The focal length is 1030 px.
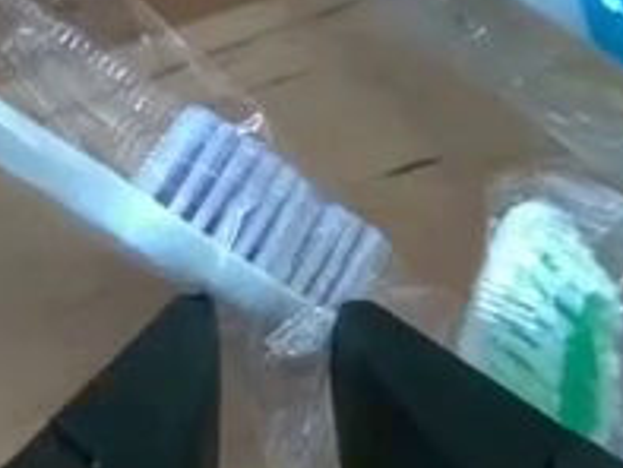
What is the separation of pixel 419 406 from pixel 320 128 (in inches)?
1.64

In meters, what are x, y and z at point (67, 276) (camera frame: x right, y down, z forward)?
(-0.027, 0.005, 0.111)

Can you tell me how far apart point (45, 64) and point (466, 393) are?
53mm

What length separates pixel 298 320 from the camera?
110mm

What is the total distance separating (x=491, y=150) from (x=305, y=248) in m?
0.024

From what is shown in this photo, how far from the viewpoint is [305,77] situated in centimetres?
11.1

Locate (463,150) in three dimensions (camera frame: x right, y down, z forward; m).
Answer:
(0.016, -0.009, 0.117)

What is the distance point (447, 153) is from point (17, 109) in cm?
4.7

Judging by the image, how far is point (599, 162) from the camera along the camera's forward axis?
118 mm

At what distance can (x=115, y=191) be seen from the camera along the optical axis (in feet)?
0.340

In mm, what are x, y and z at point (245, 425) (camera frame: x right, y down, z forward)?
(-8, 22, 118)

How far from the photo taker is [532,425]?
77 mm

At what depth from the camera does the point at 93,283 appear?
0.112 meters

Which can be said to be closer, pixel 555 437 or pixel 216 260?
pixel 555 437

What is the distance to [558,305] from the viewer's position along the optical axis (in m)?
0.111

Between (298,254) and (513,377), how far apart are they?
2.6 cm

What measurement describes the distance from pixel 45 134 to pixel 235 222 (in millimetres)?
22

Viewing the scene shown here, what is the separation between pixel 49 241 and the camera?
109 millimetres

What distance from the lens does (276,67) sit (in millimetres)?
110

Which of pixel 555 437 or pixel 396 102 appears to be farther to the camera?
pixel 396 102

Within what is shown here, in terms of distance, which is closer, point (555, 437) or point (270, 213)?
point (555, 437)
